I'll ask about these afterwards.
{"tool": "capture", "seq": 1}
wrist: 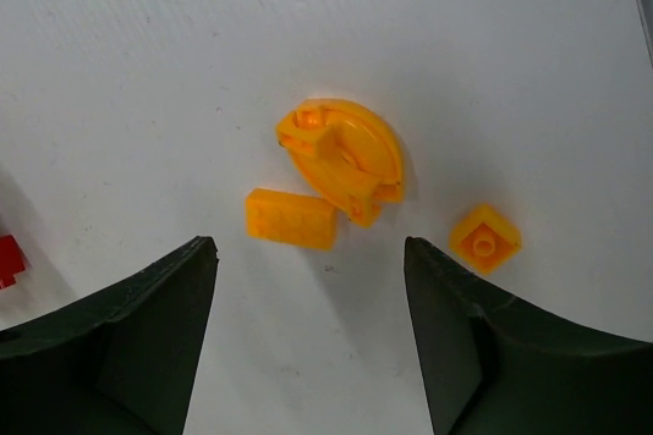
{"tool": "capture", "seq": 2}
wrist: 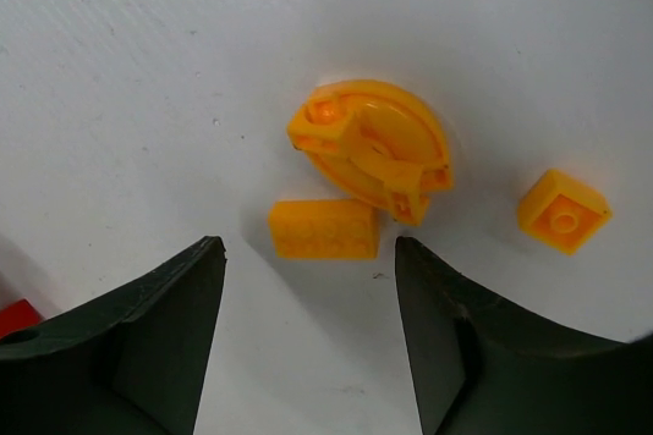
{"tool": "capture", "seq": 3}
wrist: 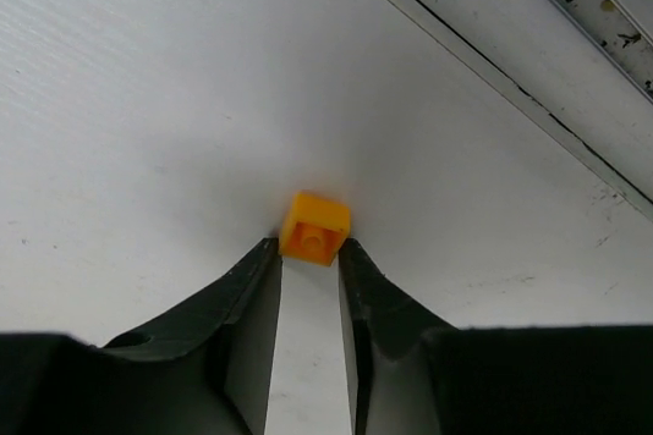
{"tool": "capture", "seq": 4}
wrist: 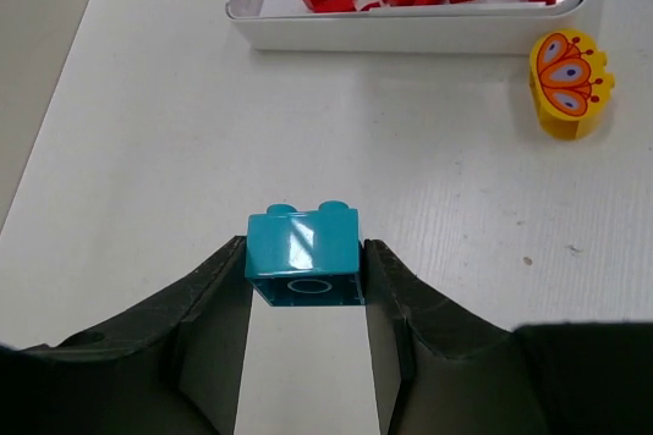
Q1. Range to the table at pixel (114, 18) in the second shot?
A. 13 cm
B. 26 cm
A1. A

